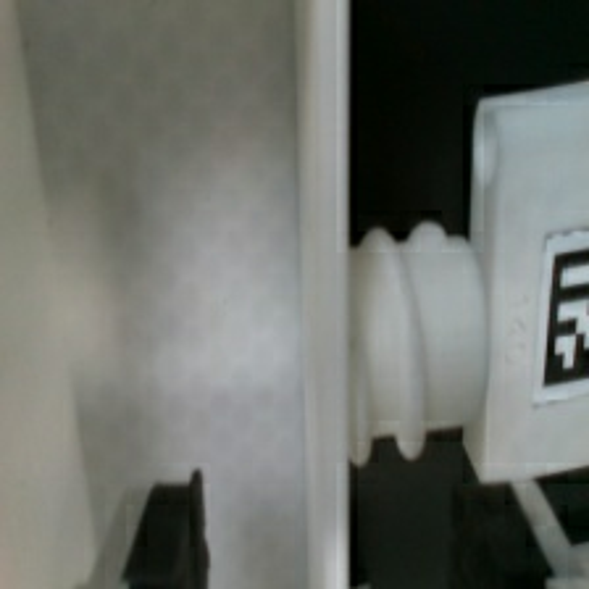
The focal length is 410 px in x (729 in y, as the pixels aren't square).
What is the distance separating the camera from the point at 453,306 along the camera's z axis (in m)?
0.071

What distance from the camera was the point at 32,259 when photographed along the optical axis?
0.291ft

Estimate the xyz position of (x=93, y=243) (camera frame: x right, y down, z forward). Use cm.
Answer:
(-4.9, -0.6, 9.9)

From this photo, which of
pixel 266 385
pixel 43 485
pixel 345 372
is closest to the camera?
pixel 345 372

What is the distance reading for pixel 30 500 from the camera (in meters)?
0.084

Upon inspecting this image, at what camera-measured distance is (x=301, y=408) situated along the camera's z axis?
11.3cm

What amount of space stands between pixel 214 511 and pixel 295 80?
0.070 metres

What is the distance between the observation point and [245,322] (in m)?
0.106

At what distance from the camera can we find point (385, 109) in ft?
0.327

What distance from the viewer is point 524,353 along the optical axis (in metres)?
0.102

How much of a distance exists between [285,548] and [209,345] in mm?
42

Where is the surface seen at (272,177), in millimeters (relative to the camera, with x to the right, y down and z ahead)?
(-6, -15, 100)

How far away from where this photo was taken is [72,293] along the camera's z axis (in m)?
0.100

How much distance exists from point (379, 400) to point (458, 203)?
0.166ft

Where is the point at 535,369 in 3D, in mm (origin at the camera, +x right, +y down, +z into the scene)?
(58, 11, 103)

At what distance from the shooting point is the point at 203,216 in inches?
3.94

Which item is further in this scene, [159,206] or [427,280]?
[159,206]

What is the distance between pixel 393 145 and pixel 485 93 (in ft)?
0.076

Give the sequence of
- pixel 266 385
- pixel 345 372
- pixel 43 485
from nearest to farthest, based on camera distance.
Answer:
pixel 345 372
pixel 43 485
pixel 266 385

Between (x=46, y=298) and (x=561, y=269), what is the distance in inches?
4.67

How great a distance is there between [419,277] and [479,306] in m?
0.011

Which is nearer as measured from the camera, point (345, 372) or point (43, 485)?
point (345, 372)

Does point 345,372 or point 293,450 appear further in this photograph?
point 293,450
